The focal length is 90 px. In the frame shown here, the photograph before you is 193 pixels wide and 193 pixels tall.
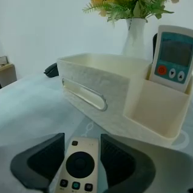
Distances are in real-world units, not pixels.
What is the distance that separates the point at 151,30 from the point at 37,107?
1.787 ft

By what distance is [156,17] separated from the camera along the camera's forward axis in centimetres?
19.2

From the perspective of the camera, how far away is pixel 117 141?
0.279 feet

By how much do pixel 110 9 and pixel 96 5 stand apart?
0.04 meters

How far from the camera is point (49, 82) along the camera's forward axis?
1.085 ft

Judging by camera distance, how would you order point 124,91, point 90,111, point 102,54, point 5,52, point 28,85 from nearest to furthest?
point 124,91
point 90,111
point 102,54
point 28,85
point 5,52

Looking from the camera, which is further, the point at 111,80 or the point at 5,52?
the point at 5,52

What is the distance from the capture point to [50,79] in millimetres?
349

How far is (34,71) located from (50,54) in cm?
36.6

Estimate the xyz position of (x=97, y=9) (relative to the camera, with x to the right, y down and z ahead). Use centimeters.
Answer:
(0.9, -20.8, 16.6)

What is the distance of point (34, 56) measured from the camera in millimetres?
710

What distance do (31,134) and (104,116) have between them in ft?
0.46

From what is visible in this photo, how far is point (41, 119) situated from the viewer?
176 mm

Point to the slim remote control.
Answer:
[77, 185]

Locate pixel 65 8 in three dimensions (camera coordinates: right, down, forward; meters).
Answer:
(-0.174, -0.536, 0.390)

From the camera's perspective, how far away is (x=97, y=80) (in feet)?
0.39

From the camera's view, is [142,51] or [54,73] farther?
[54,73]

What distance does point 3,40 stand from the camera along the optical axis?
31.09 inches
